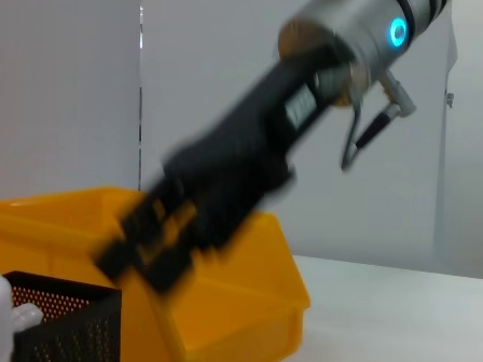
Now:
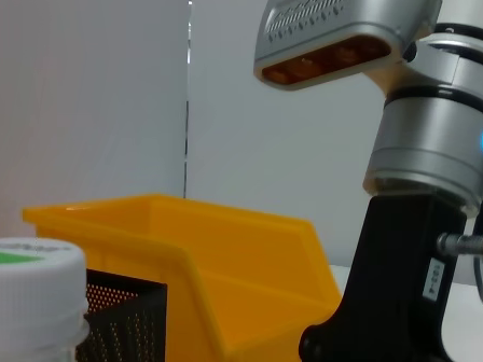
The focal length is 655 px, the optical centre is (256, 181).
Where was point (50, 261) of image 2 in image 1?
out of view
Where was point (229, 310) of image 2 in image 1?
[188, 309]
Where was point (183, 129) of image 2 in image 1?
[137, 117]
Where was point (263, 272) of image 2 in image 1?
[224, 268]
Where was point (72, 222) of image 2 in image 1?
[16, 221]
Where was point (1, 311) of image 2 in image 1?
out of view
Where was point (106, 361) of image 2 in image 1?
out of view
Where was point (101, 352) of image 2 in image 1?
out of view
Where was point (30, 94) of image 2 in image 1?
out of view
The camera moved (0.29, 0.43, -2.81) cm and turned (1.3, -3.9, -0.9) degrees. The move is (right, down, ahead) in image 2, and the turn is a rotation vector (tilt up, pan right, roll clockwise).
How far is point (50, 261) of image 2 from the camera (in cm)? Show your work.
In image 1: out of view, so can't triangulate
Depth ≈ 13.6 cm
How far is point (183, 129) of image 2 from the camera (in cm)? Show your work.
In image 1: (137, 117)
Lens distortion: small
Without the rotation = (137, 117) rotated by (-1.3, 3.9, 0.9) degrees = (184, 131)
Shift in y = 131 − 129 = 2 px, too small to triangulate
Depth ≈ 91.8 cm
